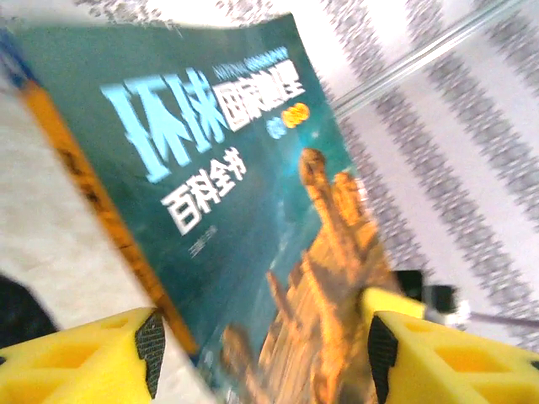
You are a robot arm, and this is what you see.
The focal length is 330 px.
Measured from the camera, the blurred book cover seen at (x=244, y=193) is 12.5 centimeters away.
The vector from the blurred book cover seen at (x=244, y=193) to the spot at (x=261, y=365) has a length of 6.2 centimeters.
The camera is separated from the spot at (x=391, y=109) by 79.0 centimeters.
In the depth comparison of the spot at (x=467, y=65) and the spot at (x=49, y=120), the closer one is the spot at (x=49, y=120).
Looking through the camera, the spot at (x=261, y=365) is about 11.7 centimeters away.
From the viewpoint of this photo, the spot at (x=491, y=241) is 65.3 centimeters away.
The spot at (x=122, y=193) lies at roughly 7.9 centimeters from the camera.
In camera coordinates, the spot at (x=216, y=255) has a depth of 10.6 centimeters.
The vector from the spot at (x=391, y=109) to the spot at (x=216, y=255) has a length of 79.4 centimeters.
